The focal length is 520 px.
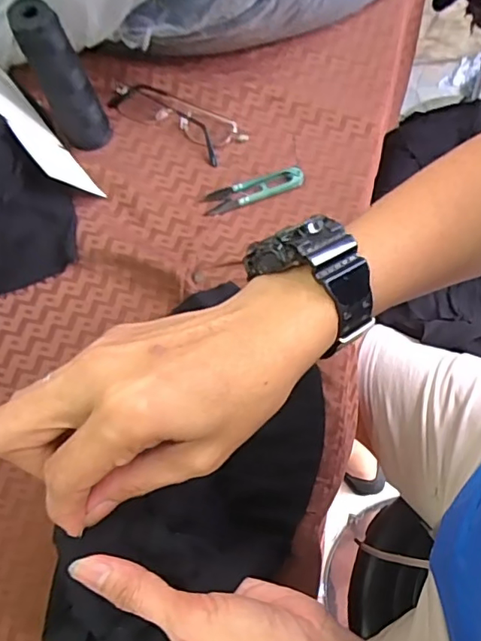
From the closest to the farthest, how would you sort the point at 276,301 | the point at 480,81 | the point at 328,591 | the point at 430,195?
the point at 276,301 < the point at 430,195 < the point at 328,591 < the point at 480,81

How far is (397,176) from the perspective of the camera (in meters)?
0.72

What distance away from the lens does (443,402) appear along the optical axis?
51.9 cm

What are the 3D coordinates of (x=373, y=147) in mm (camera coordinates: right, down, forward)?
(143, -166, 572)

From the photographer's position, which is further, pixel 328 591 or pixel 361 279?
pixel 328 591

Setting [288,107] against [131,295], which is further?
[288,107]

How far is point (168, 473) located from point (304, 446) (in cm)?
20.8

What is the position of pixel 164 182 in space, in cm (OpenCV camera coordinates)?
(-6.2, -12.0, 58.2)

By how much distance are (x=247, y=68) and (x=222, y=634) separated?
0.57 metres

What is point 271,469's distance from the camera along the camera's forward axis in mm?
419

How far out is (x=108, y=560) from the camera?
251mm

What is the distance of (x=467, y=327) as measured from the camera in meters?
0.58

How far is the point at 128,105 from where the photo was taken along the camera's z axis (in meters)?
0.63

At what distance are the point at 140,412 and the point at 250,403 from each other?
4.9 centimetres

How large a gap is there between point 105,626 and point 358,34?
2.091 ft

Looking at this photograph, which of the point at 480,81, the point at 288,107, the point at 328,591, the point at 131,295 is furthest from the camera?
the point at 480,81

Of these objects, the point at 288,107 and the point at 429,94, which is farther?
the point at 429,94

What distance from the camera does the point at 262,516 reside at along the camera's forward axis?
401 millimetres

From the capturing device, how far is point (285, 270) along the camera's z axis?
26.6 cm

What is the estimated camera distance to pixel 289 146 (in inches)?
23.16

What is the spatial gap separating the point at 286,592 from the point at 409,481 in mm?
322

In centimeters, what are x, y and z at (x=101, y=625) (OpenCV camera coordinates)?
(-6.7, 15.0, 24.7)

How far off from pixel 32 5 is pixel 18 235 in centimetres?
17.4
